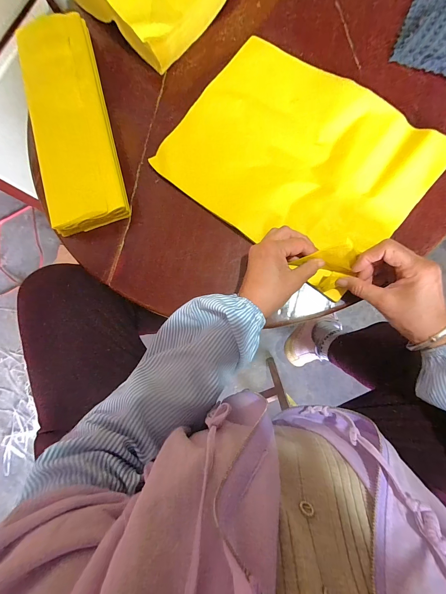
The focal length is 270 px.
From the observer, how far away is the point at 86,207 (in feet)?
1.29

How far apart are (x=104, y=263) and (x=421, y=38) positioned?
1.905 ft

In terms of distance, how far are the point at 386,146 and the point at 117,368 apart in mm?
492

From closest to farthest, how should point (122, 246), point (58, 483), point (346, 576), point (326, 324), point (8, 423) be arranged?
point (346, 576) < point (58, 483) < point (122, 246) < point (326, 324) < point (8, 423)

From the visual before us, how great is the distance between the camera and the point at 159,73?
45.0 centimetres

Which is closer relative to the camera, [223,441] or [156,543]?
[156,543]

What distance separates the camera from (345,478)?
0.22 meters

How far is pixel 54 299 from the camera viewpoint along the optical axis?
15.81 inches

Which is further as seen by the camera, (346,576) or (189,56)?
(189,56)

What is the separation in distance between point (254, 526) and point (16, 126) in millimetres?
788

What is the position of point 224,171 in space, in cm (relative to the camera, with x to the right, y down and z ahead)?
(0.2, -19.0, 40.5)

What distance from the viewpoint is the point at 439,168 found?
0.37m

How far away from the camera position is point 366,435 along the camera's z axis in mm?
239

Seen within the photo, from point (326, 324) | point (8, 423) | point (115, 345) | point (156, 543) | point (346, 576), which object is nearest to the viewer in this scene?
point (156, 543)

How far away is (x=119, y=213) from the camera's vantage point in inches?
16.04

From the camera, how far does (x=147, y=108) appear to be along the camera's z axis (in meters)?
0.45

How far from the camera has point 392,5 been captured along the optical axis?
1.350ft

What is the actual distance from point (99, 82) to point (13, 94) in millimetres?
229

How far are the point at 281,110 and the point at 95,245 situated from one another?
355 millimetres

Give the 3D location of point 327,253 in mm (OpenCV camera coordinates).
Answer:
(140, -58, 356)

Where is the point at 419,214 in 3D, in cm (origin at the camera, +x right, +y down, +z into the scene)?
(28.3, -11.8, 38.6)

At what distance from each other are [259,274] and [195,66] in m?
0.38

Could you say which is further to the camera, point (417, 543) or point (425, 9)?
point (425, 9)
